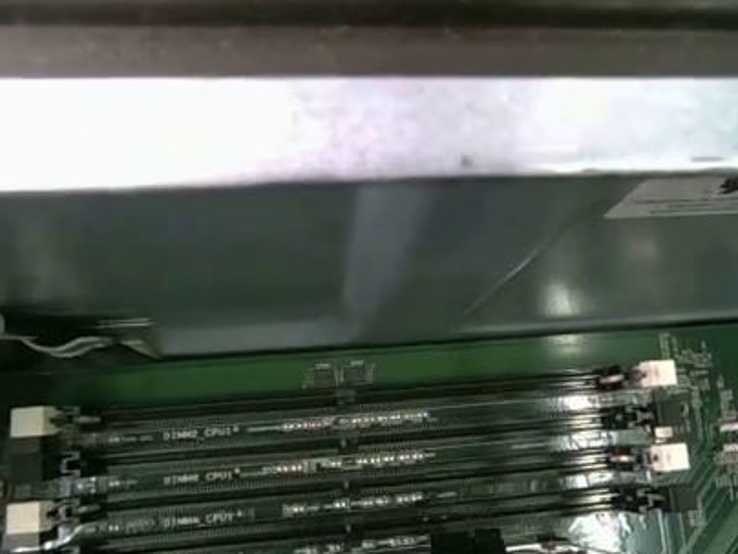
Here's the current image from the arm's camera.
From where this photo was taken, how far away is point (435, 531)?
Roughly 17.9 cm from the viewpoint.
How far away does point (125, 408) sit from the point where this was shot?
Looks like 18.1 cm.
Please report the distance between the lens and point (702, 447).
Maybe 19.0 cm.
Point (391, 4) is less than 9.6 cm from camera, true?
Yes.
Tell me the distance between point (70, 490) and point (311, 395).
Looks like 5.8 cm.
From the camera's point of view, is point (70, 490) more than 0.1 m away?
Yes.
